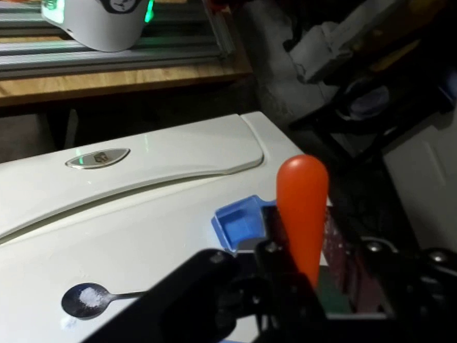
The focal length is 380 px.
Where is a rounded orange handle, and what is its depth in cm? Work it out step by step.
Pixel: (301, 173)
Opposite edges: (281, 219), (324, 222)
Size in the image = sqrt((324 - 281)^2 + (222 - 219)^2) = 43 px
Real size ≈ 1.9 cm
Distance from the camera = focal length * real size / size in the image = 380 * 1.9 / 43 = 16.8 cm
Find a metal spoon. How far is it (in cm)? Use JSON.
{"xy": [88, 298], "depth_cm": 45.2}
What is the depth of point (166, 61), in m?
0.725
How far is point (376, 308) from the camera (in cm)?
10.5
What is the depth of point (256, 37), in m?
1.939
